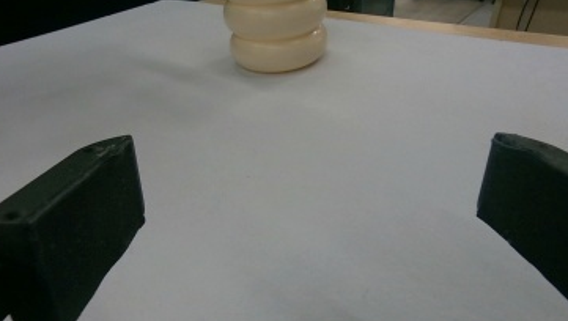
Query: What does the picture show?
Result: Two dark gripper fingers are open over a white tabletop, with a shiny cream-coloured object made of stacked rounded rings near the far edge.
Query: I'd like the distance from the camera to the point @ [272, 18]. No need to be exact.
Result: roughly 30 centimeters
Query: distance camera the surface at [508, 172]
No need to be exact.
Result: roughly 8 centimeters
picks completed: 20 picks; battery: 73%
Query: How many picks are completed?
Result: 20 picks
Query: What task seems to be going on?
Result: The open gripper may be about to reach for the cream ringed object, though the photo doesn't make the task certain.
